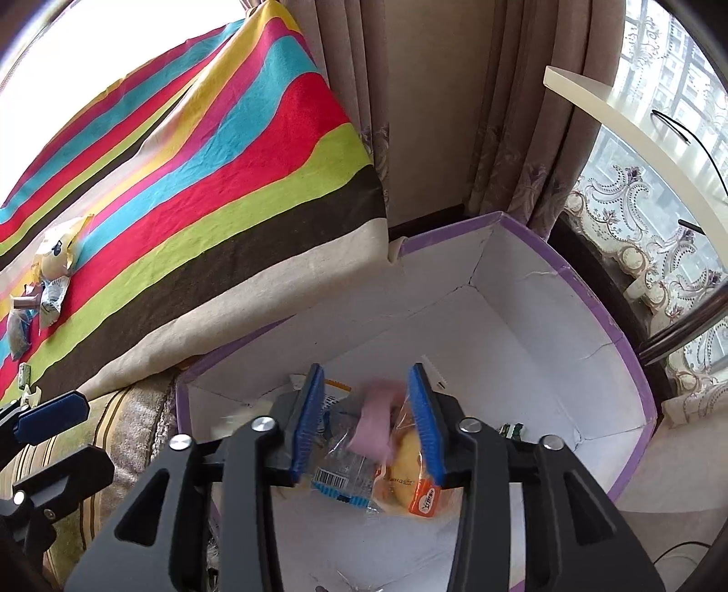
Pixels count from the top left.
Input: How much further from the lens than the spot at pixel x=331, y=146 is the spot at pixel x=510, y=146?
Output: Roughly 0.347 metres
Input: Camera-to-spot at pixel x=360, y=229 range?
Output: Roughly 0.174 metres
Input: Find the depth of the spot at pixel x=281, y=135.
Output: Roughly 0.208 metres
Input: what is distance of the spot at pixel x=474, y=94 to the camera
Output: Roughly 0.534 metres
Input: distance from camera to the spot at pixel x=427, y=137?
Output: Roughly 0.611 metres
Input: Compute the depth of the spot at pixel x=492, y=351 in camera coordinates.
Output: Roughly 0.270 metres
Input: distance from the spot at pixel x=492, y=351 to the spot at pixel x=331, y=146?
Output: Roughly 0.247 metres
